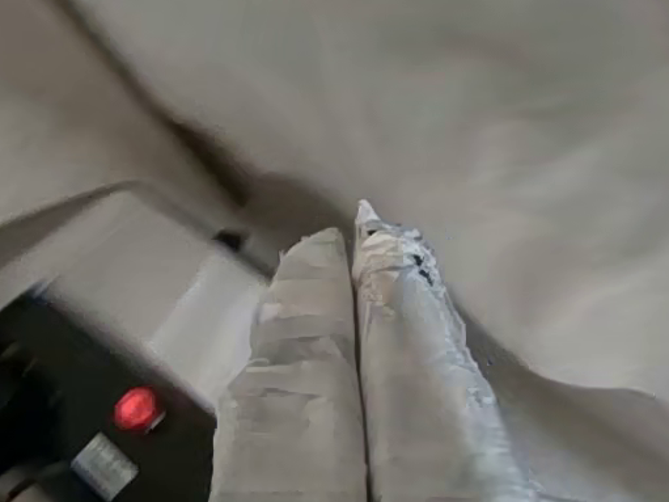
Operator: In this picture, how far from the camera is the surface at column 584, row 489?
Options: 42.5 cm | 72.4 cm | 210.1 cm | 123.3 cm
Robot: 72.4 cm
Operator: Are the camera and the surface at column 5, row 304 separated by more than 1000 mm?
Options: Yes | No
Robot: No
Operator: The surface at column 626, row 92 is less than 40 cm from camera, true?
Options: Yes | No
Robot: Yes
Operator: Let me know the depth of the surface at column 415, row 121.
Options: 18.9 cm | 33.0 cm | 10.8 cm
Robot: 33.0 cm
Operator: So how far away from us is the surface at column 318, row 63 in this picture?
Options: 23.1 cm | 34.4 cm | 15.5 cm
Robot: 34.4 cm
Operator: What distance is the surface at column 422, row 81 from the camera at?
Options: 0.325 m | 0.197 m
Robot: 0.325 m
